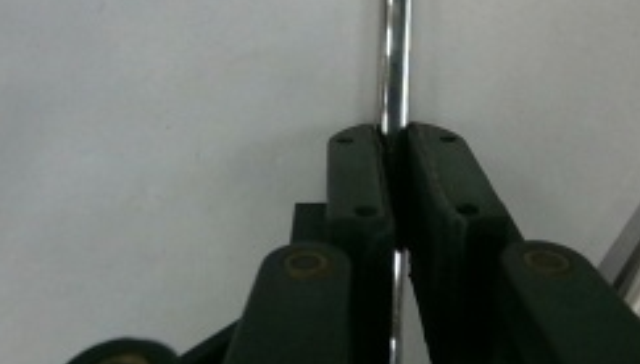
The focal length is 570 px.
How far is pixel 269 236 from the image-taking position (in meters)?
0.112

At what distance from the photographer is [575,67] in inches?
4.16

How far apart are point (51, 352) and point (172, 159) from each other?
0.045 metres

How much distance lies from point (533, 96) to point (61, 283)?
3.82 inches

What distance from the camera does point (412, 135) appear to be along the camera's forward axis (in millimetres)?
93

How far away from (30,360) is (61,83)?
54 mm

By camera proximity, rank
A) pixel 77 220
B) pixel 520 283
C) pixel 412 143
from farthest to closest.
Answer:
pixel 77 220 → pixel 412 143 → pixel 520 283

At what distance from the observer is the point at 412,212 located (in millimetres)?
88

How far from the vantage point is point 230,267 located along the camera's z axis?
113 mm

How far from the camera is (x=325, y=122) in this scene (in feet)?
0.353

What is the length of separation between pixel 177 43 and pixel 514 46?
0.063 metres

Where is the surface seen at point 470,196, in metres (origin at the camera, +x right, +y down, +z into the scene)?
(0.020, 0.002, 0.075)

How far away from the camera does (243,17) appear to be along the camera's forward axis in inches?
4.09

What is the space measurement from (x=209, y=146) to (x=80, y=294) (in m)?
0.038

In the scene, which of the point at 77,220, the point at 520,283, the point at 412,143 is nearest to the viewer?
the point at 520,283

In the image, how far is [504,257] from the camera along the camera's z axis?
0.067m

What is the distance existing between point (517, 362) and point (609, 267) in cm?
6.2

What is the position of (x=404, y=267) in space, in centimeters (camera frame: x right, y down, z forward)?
(1.4, 1.4, 9.7)

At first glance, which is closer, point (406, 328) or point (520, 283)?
point (520, 283)

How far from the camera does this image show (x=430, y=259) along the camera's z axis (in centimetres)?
7.8

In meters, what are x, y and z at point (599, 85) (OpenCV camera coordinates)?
(0.054, -0.018, 0.106)

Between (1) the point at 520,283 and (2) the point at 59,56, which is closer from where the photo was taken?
(1) the point at 520,283

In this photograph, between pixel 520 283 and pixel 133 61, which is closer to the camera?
pixel 520 283
